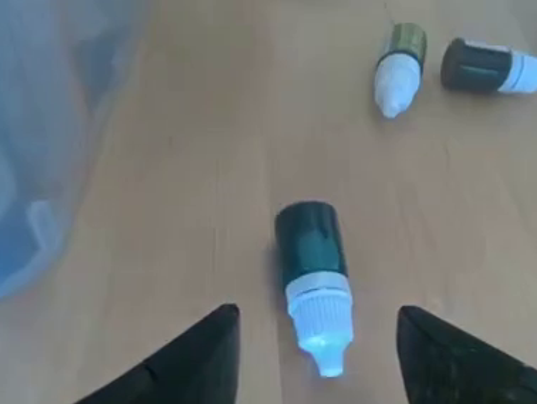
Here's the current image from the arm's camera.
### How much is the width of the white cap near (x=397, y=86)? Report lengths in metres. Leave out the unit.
0.017

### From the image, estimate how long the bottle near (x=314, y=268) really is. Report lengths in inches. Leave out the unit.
2.0

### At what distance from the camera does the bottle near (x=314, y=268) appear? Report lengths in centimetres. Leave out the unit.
12.4

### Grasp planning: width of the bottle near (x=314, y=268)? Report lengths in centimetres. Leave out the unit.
1.7

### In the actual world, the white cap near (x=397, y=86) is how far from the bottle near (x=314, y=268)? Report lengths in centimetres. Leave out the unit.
9.3

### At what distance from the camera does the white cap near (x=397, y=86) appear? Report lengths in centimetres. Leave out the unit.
17.6

